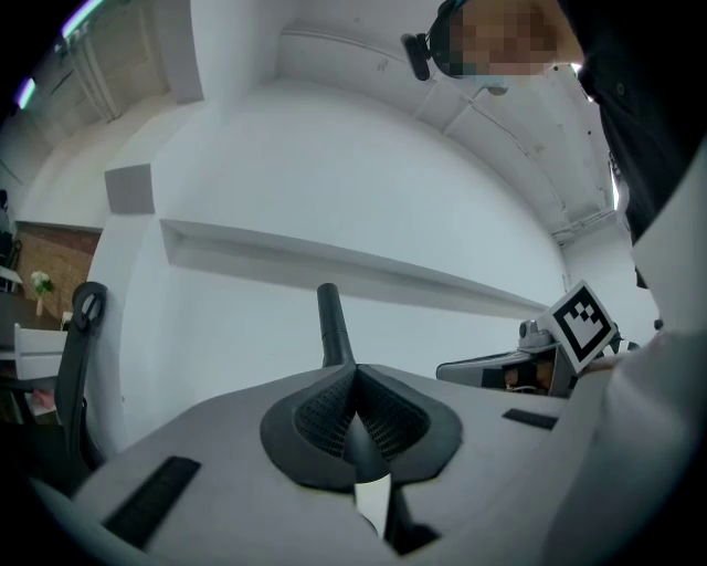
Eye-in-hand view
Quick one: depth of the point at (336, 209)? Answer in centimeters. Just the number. 65.6
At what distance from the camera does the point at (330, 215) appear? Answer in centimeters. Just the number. 64.3
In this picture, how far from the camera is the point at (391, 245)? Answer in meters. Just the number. 0.695
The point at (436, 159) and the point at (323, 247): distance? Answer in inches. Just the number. 45.8
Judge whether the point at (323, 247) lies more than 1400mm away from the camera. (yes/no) No
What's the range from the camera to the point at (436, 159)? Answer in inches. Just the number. 40.4
